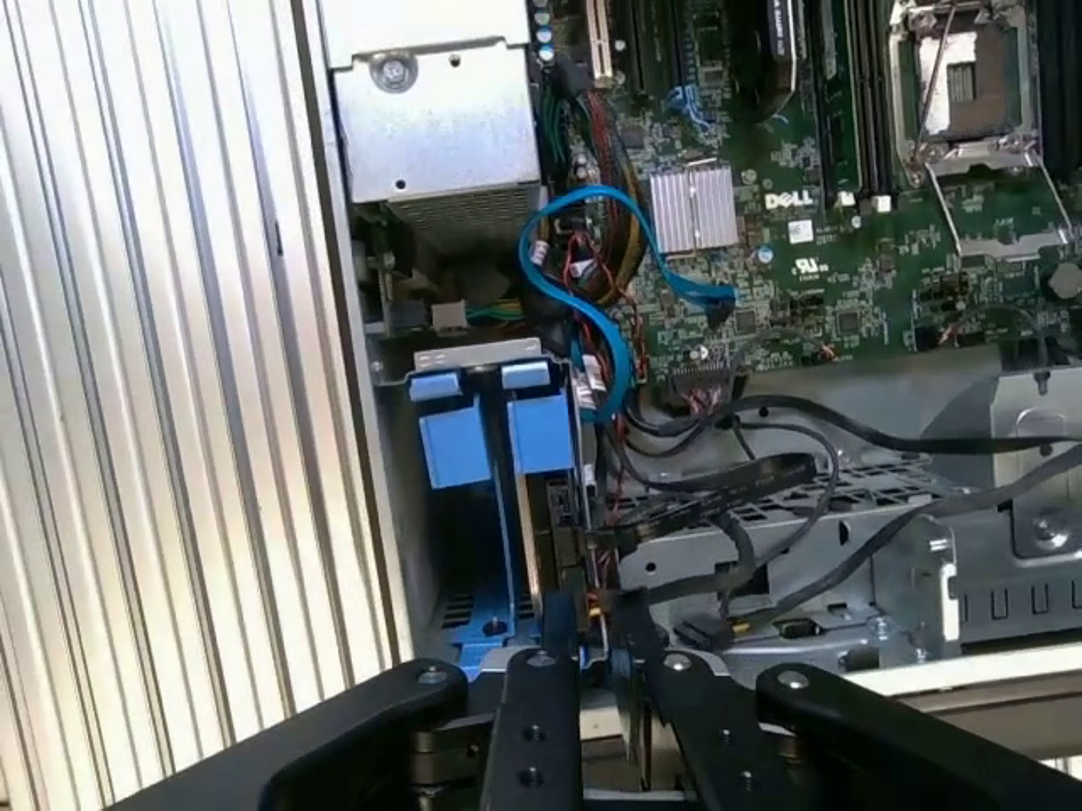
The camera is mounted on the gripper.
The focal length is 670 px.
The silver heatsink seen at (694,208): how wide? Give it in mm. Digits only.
43
